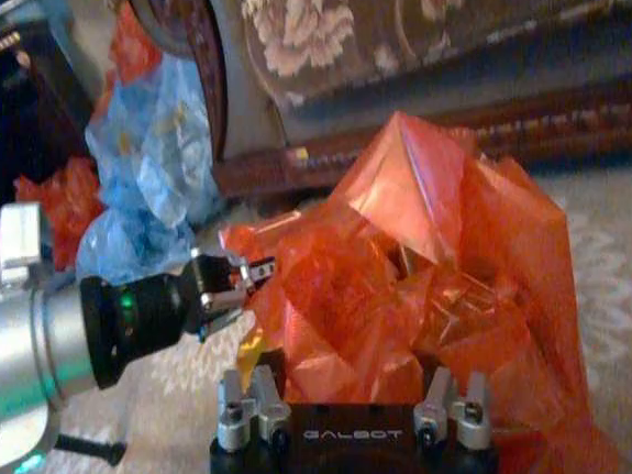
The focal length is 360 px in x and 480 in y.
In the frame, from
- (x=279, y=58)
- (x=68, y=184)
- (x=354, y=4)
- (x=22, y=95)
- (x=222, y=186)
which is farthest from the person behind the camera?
(x=22, y=95)

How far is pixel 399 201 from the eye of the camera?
0.900 feet

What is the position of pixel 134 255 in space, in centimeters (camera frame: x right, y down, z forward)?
(-52.3, 4.1, 103.5)

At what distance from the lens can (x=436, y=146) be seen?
0.274 m

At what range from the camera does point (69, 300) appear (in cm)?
26.2

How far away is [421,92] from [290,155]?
32.5 cm

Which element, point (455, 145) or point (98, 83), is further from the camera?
point (98, 83)

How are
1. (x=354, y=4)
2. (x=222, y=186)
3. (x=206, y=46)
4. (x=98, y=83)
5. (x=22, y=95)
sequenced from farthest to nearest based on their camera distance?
1. (x=98, y=83)
2. (x=22, y=95)
3. (x=222, y=186)
4. (x=206, y=46)
5. (x=354, y=4)

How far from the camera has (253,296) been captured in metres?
0.303

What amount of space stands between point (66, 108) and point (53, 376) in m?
1.849

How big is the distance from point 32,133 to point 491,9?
1997 mm

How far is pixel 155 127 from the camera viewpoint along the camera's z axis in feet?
3.435

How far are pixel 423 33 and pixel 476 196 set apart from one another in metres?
0.344

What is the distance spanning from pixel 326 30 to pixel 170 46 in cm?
44.3

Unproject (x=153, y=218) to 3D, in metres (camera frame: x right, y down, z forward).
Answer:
(-0.495, -0.042, 1.095)

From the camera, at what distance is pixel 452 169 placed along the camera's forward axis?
0.266 m

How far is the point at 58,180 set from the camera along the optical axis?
1.213 meters

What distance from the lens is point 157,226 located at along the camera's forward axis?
1.094 metres

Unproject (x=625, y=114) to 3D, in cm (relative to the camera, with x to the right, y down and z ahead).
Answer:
(46.7, -13.8, 52.9)

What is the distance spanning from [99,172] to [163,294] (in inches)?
41.45

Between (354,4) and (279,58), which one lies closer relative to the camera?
(354,4)

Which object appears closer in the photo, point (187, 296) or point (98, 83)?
point (187, 296)

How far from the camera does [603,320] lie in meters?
0.481
